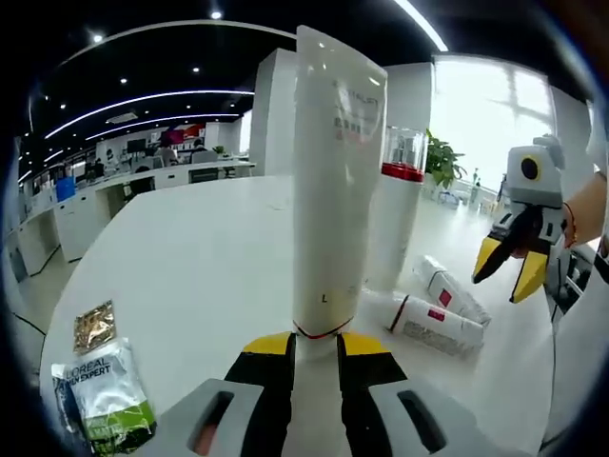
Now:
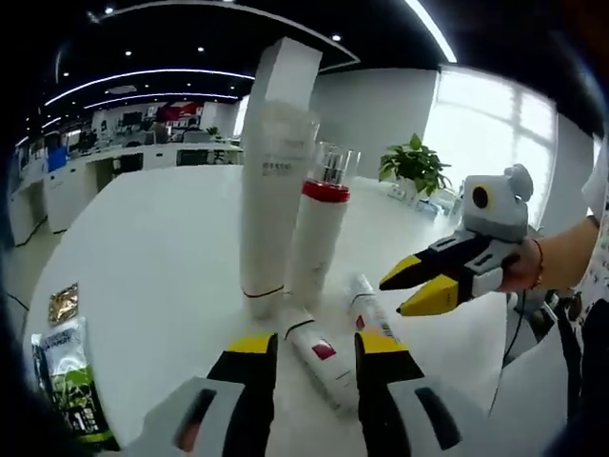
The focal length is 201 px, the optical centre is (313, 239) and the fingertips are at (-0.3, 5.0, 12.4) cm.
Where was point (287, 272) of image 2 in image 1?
[368, 254]
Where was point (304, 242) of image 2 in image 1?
[381, 222]
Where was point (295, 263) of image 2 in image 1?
[374, 244]
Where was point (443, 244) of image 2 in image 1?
[504, 220]
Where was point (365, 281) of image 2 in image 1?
[432, 261]
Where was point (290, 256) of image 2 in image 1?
[371, 235]
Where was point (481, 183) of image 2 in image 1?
[528, 154]
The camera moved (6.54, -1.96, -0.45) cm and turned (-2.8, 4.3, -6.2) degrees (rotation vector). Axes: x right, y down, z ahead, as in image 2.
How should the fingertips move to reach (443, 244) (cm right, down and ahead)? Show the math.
Same point in image 1: (504, 220)
Lens distortion: too large to triangulate
Estimated depth ≈ 18.1 cm
Right of the camera ≈ 13.9 cm
Down from the camera ≈ 0.5 cm
From the fingertips = (right, down, depth) - fingertips = (13.9, 0.5, 18.1) - (-0.3, 5.0, 12.4) = (14.2, -4.5, 5.7) cm
Between the fingers? no
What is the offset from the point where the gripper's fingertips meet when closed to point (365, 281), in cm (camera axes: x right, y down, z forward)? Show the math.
Same point in image 1: (432, 261)
Lens distortion: too large to triangulate
Estimated depth ≈ 23.1 cm
Right of the camera ≈ 6.3 cm
Down from the camera ≈ 5.0 cm
From the fingertips = (right, down, depth) - fingertips = (6.3, 5.0, 23.1) - (-0.3, 5.0, 12.4) = (6.6, 0.0, 10.7) cm
Between the fingers? no
